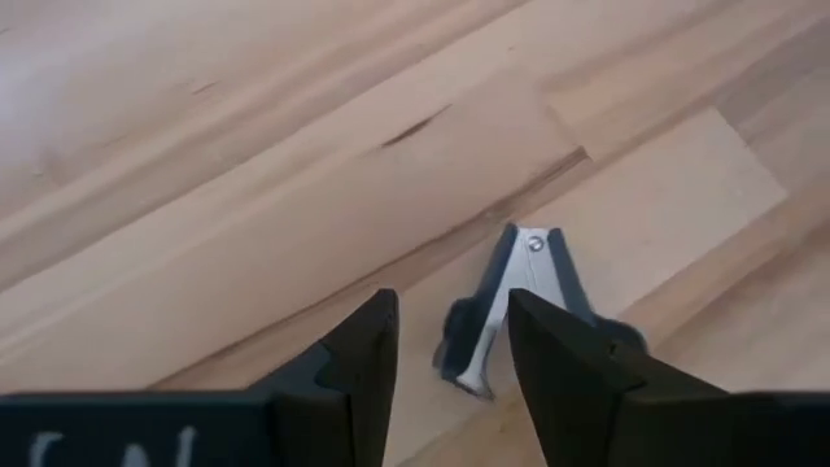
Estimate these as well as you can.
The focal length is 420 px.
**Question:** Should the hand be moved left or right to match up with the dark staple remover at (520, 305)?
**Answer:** right

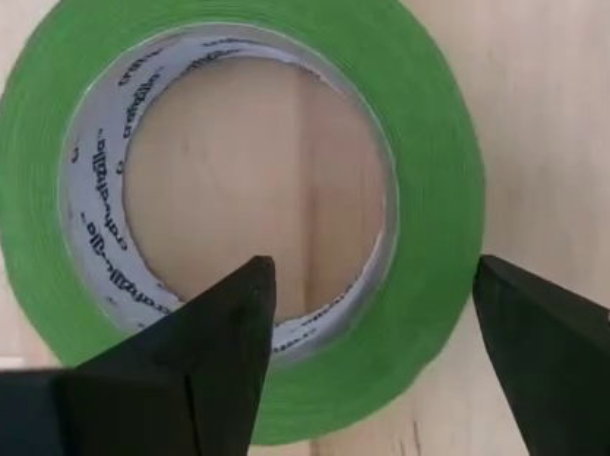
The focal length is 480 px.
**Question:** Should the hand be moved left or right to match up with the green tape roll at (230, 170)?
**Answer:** left

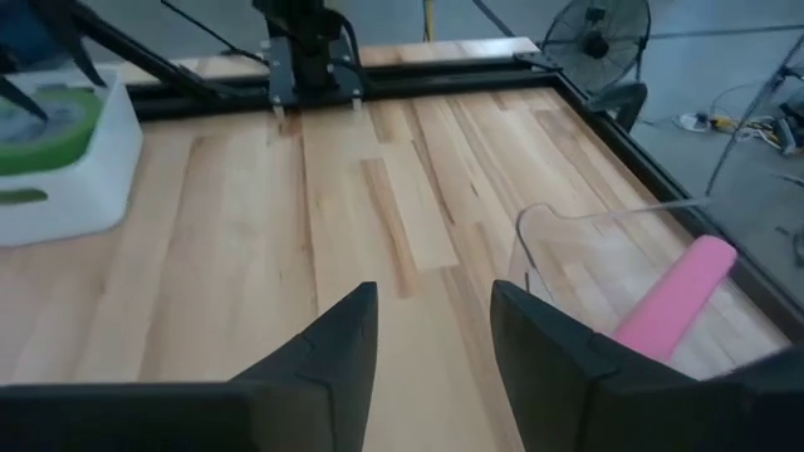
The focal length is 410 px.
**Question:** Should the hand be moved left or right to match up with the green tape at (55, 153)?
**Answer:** left

